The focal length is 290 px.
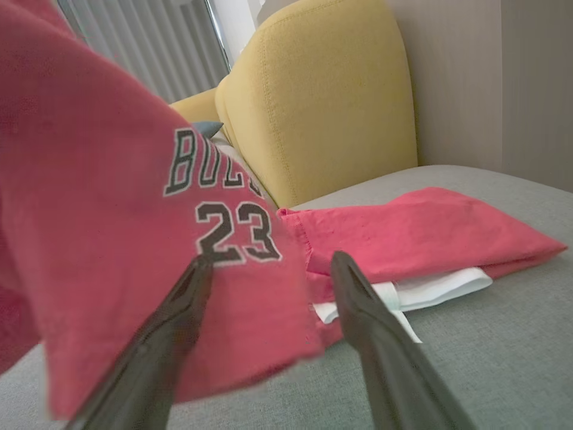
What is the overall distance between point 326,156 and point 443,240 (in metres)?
0.38

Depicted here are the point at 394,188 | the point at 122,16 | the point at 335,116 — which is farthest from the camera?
the point at 122,16

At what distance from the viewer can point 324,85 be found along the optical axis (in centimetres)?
55.0

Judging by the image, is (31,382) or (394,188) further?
(394,188)

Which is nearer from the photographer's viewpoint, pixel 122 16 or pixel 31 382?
pixel 31 382

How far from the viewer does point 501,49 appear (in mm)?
437

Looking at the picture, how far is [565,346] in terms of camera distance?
176 millimetres

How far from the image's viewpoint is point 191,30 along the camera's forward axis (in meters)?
3.28

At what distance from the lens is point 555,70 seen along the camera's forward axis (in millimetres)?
452

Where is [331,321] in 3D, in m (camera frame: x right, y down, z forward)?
(0.032, 0.077, 0.209)

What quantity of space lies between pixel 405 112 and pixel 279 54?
0.889ft

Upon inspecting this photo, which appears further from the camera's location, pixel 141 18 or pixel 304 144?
pixel 141 18

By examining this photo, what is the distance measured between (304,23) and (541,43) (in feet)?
1.15

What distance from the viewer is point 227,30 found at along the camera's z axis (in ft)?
9.08

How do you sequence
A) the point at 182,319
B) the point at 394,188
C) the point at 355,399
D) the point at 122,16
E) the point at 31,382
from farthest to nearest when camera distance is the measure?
1. the point at 122,16
2. the point at 394,188
3. the point at 31,382
4. the point at 355,399
5. the point at 182,319

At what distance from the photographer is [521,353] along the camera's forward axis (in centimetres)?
17.9

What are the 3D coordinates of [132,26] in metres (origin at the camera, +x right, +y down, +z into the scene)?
(-1.630, -2.001, 3.124)

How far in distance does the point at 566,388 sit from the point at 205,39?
12.900 ft

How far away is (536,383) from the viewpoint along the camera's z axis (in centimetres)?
16.2

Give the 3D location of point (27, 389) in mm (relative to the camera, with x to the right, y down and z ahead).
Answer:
(-247, 165, 244)

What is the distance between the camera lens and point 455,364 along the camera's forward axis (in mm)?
183

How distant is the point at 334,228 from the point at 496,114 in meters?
0.37

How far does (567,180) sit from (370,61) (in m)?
0.40
